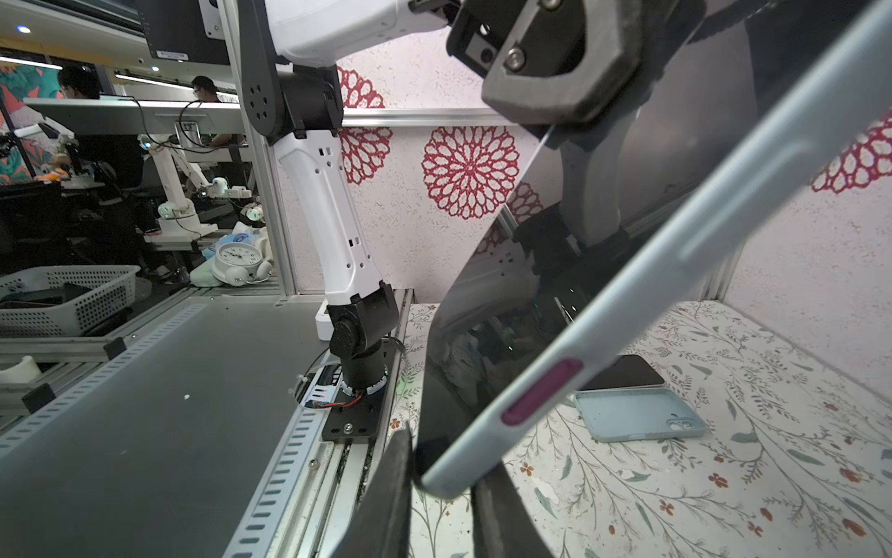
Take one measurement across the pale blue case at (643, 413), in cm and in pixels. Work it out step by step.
Physical size ≈ 15.6 cm
Edge pixels: (582, 417), (693, 410)
Size in pixels = √((693 - 582)² + (417 - 410)²) = 111 px
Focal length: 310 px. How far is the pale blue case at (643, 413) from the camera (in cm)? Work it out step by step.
Distance = focal length × physical size / size in pixels = 310 × 15.6 / 111 = 43.6 cm
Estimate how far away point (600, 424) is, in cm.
41.2
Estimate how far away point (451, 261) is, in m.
0.752
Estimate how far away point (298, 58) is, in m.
0.313
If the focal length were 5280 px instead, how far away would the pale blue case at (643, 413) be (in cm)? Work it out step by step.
Distance = focal length × physical size / size in pixels = 5280 × 15.6 / 111 = 742.1 cm
